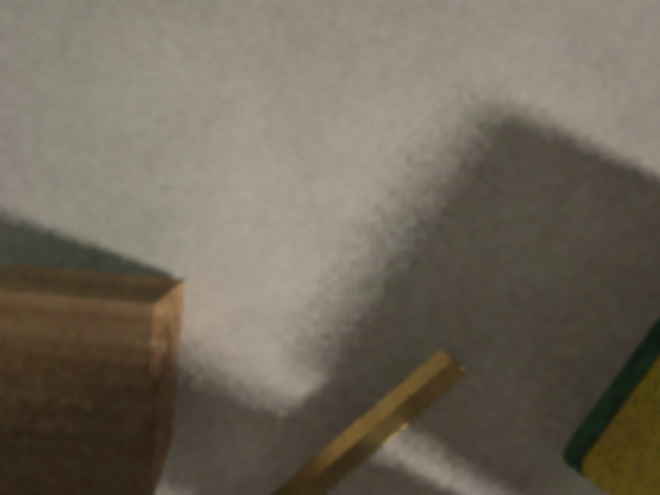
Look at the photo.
Query: What's the z-distance of the spot at <518, 409> from the camera? Reply in plain English.
Result: Relative to the camera, the spot at <518, 409> sits at a depth of 12.9 cm.
Query: Which one is more distant from the lens: the spot at <294, 381> or the block near <54, 387>? Reply in plain English.
Result: Of the spot at <294, 381> and the block near <54, 387>, the one with the larger depth is the spot at <294, 381>.
Query: Can you tell how far the spot at <390, 228> is from the camera? Reply in plain English.
Result: The camera's distance to the spot at <390, 228> comes out to 12.4 cm.
Query: Quick one: depth of the spot at <462, 126>? Reply in plain English.
Result: Looking through the camera, the spot at <462, 126> is about 12.6 cm away.
Query: For this image, determine the depth of the spot at <446, 428>. Reply in plain English.
Result: The z-distance from the camera to the spot at <446, 428> is 12.7 cm.
Query: What's the depth to the spot at <185, 35>? Reply in plain English.
Result: In camera coordinates, the spot at <185, 35> has a depth of 11.7 cm.
Query: what's the real distance the block near <54, 387> to the spot at <446, 428>
Reply in plain English.
Result: The straight-line distance between the block near <54, 387> and the spot at <446, 428> is 8.1 cm.
Query: Guess how far the spot at <203, 73> is from the lens. Reply in plain English.
Result: In camera coordinates, the spot at <203, 73> has a depth of 11.7 cm.
